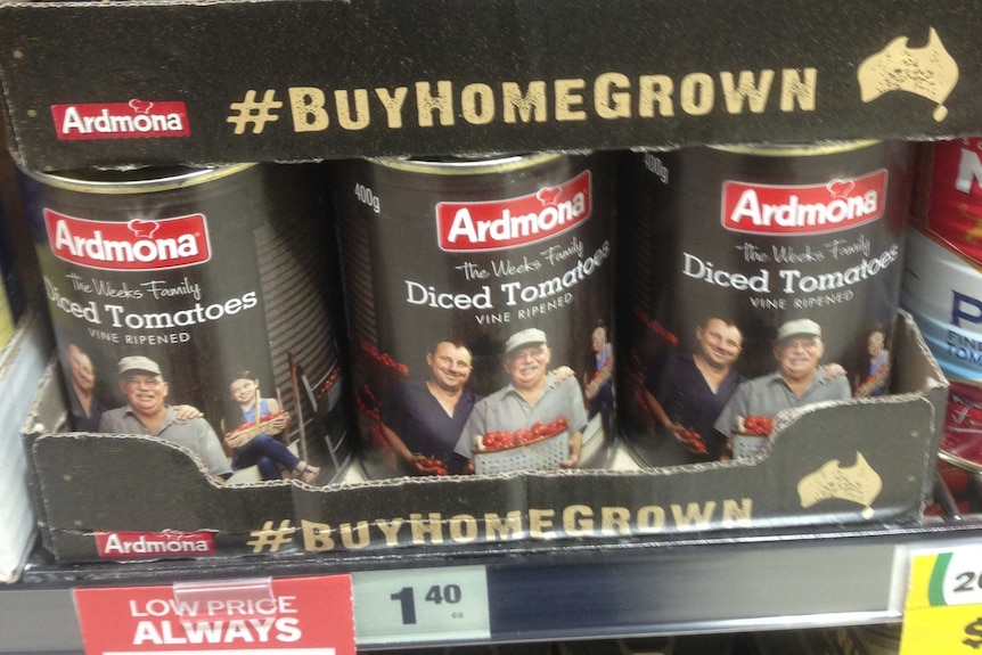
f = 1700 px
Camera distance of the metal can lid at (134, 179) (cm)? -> About 45.6 centimetres
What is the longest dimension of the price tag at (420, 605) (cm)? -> About 3.7 centimetres
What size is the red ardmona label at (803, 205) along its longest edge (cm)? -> About 4.3 centimetres
